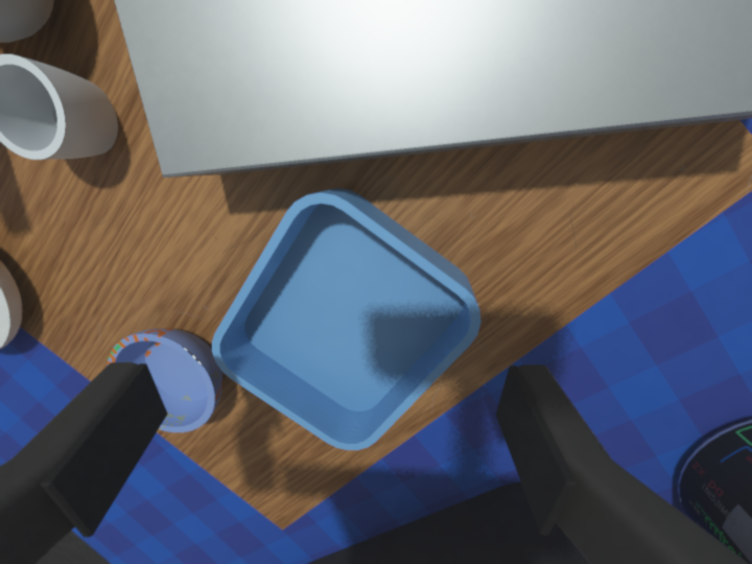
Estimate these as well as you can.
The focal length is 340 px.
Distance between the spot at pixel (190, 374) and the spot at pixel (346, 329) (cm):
8.2cm
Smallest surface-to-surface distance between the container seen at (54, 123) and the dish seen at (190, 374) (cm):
7.0cm
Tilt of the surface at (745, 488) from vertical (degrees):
0°
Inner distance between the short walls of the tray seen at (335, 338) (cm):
7.8cm
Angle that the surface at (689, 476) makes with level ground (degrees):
90°
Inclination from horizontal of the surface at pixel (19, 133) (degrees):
88°
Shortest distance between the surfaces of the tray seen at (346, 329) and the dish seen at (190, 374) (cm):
1.3cm
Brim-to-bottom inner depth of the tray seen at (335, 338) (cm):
1.9cm
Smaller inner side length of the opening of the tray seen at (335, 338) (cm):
6.9cm
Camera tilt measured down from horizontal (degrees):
69°
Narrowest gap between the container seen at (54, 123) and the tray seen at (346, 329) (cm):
7.4cm
